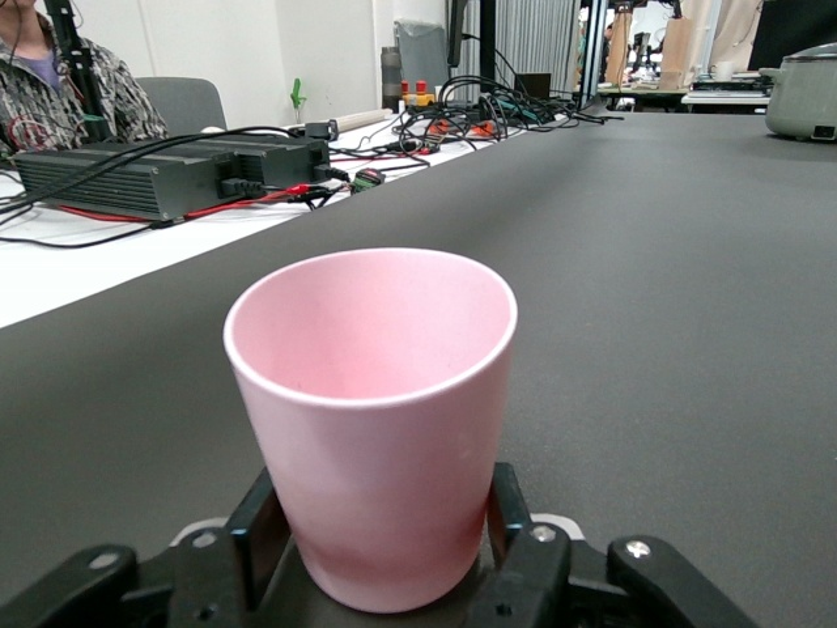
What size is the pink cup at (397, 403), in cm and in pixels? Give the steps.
Real size ~ 9.8 cm
Opposite edges: (345, 252), (458, 581)
Size in the image = sqrt((458 - 345)**2 + (581 - 252)**2) = 348 px
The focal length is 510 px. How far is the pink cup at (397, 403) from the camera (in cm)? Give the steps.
Distance = focal length * real size / size in the image = 510 * 9.8 / 348 = 14.4 cm
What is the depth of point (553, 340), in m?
0.274
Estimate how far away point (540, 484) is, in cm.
18.0
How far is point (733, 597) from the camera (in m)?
0.141
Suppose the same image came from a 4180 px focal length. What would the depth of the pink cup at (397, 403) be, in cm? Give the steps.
Distance = focal length * real size / size in the image = 4180 * 9.8 / 348 = 117.7 cm
